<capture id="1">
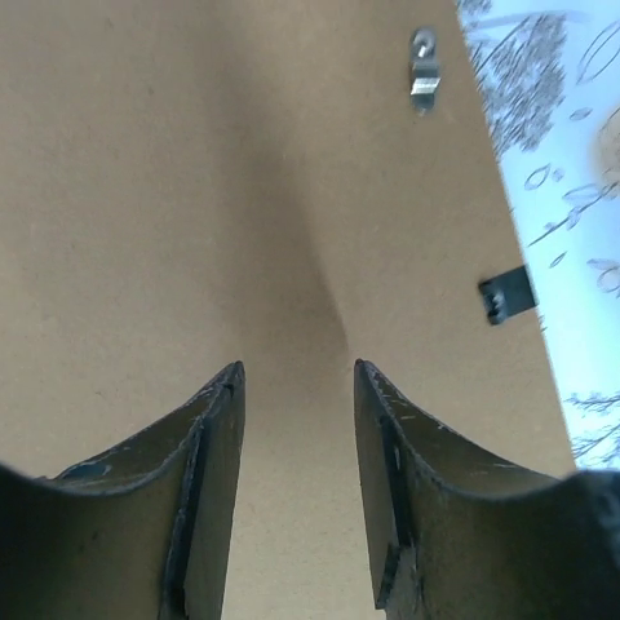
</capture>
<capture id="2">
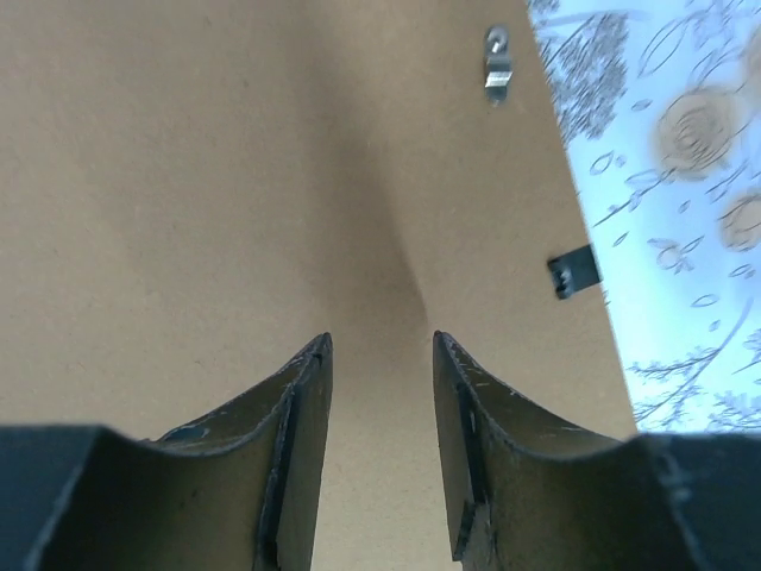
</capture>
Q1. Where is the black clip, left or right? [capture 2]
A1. right

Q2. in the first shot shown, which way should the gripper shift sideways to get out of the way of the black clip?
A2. left

